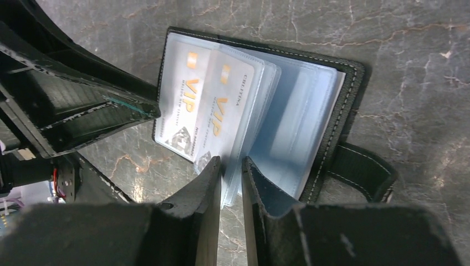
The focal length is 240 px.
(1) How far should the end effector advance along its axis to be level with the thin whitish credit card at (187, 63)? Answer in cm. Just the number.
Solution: 8
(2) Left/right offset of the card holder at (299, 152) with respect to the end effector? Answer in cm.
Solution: 4 right
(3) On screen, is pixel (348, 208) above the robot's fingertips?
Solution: no
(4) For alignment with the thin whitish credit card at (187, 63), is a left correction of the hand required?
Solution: yes
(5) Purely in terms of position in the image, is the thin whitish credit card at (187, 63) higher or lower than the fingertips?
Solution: higher
